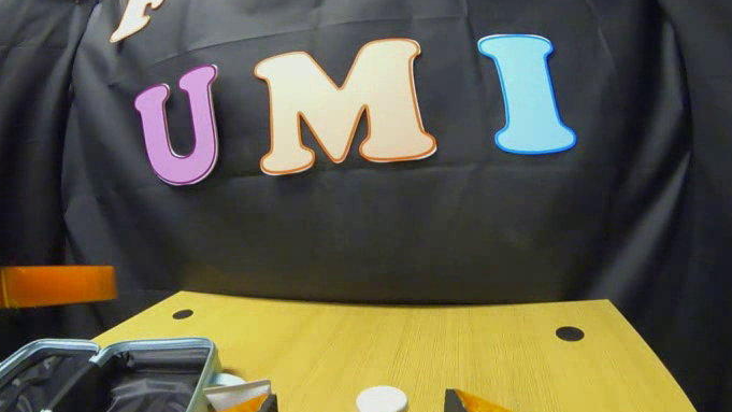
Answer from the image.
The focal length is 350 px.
Q: Less than 100 centimeters from the camera: is that where pixel x=406, y=192 is?
A: yes
Q: As seen in the photo, which lies farther from the camera: the counter at pixel x=426, y=357 or pixel x=520, y=295? Reply in plain English.
A: Of the counter at pixel x=426, y=357 and pixel x=520, y=295, the more distant from the viewpoint is pixel x=520, y=295.
Q: Kindly provide the distance between pixel x=564, y=381 and pixel x=170, y=321. Reply in plain English.
A: Taking depth into account, pixel x=564, y=381 and pixel x=170, y=321 are 85.7 centimeters apart.
